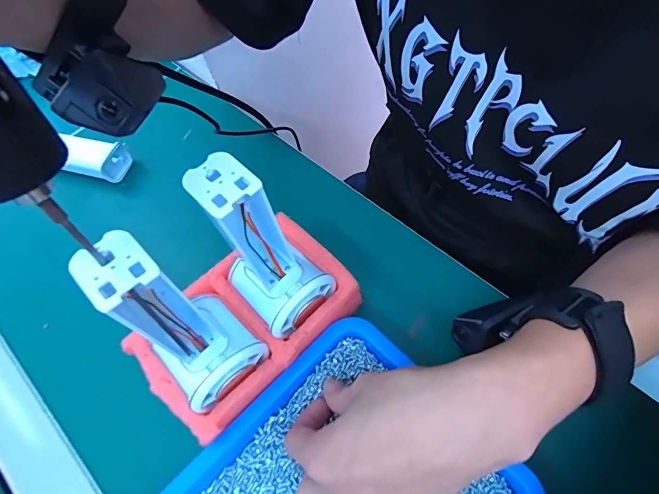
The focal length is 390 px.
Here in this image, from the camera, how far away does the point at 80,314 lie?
58.1 cm

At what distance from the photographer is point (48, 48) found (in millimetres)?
174

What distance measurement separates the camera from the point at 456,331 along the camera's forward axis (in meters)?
0.252

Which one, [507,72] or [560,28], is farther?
[507,72]

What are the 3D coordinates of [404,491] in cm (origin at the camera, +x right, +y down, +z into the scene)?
(3.7, 11.8, 18.4)

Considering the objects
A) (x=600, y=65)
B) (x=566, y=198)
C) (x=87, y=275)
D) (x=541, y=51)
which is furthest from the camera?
(x=566, y=198)

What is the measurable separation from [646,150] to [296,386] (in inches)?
10.23

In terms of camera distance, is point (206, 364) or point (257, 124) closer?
point (206, 364)

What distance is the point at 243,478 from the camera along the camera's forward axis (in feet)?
0.844

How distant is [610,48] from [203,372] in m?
0.278

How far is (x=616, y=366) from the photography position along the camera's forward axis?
0.603 ft

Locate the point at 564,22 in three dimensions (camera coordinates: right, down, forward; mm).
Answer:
(121, -115, 188)

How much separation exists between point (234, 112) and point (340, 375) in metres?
0.264

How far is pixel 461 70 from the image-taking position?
0.247 metres

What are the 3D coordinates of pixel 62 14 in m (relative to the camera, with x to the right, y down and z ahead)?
(-0.110, -0.096, 0.170)

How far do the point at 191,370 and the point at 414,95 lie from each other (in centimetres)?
24.4

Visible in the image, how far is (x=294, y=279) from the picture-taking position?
0.255m

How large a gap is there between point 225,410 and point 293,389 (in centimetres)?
4.7

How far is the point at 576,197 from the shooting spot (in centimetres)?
25.6

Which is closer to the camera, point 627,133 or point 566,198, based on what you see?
point 627,133

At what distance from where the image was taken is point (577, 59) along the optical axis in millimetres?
196

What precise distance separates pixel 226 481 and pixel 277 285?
0.433ft

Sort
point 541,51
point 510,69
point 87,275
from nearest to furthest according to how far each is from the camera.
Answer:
1. point 87,275
2. point 541,51
3. point 510,69
